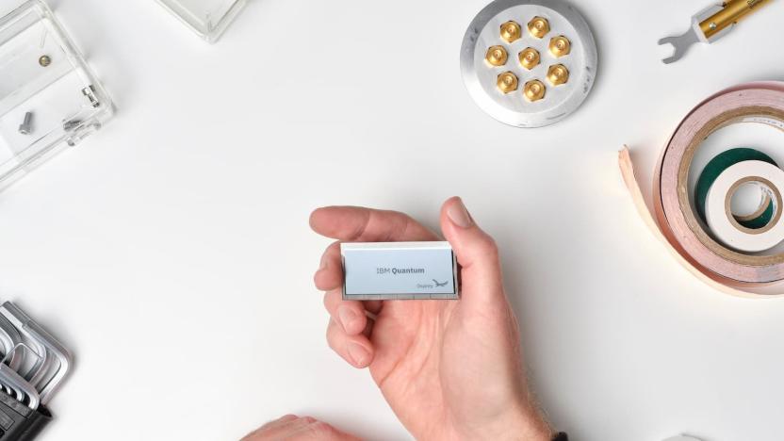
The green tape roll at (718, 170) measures six centimetres across.
